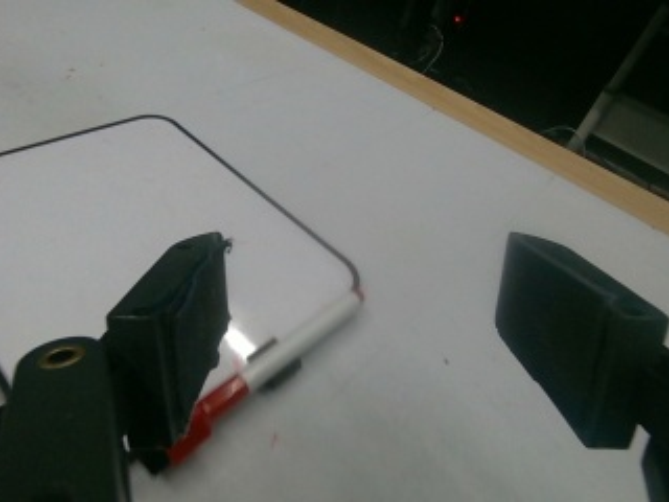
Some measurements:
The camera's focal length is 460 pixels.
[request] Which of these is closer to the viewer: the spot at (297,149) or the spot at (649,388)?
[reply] The spot at (649,388)
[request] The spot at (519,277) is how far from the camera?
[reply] About 9.6 centimeters
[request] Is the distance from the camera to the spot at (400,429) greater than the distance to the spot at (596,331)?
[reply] Yes
